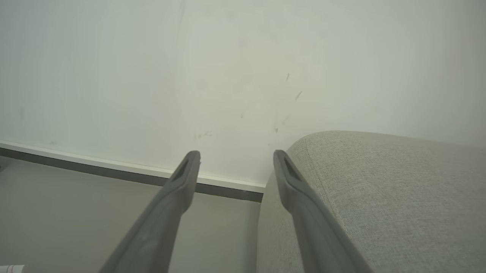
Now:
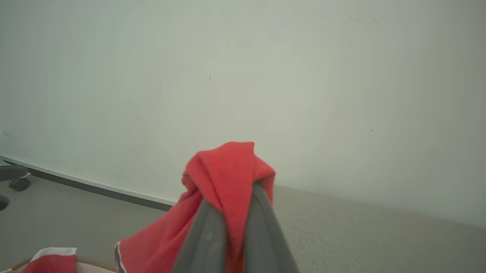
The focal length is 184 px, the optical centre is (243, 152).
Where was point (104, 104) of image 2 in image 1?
[48, 29]
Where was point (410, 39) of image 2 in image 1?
out of view
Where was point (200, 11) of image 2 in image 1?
out of view
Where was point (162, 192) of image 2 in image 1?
[160, 163]
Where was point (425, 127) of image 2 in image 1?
out of view
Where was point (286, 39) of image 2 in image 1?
out of view
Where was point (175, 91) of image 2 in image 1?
out of view
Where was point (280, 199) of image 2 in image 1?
[390, 150]
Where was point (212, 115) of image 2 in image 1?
[225, 19]
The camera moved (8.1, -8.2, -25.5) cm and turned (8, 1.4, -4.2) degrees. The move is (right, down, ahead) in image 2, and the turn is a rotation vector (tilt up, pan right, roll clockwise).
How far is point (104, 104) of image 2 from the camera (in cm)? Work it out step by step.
Match in image 1: (48, 29)
Lens distortion: too large to triangulate
Estimated depth: about 66.6 cm
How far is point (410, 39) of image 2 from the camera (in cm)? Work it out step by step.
Match in image 1: out of view, so can't triangulate
Estimated depth: about 48.5 cm
